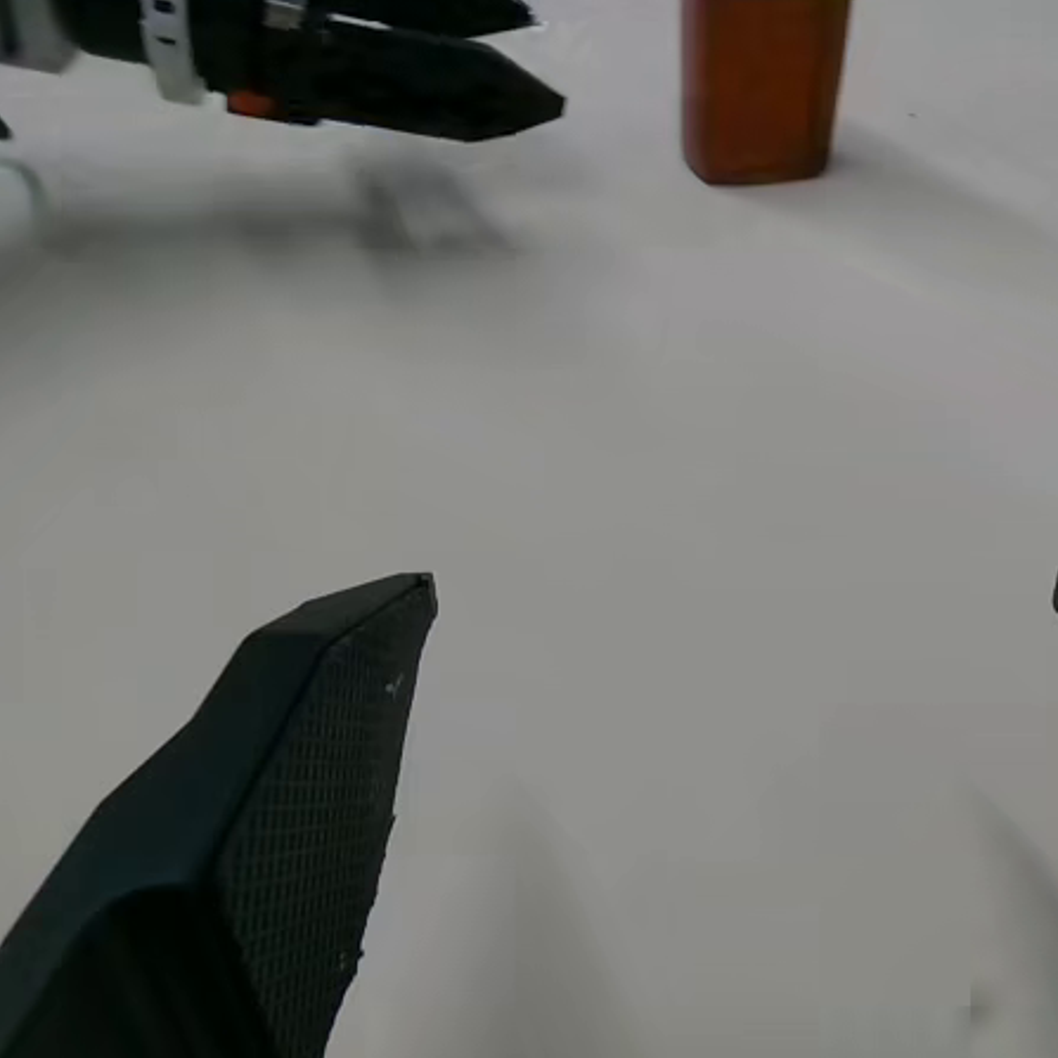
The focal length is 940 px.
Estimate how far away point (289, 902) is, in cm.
6.5
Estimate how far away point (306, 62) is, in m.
0.274
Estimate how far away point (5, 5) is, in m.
0.259
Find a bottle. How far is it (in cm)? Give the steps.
Pixel: (765, 65)
Opposite edges: (682, 66), (843, 66)
Apparent size = 843 − 682 = 161 px
Real size ≈ 6.2 cm
Depth = focal length × real size / apparent size = 940 × 6.2 / 161 = 36.2 cm
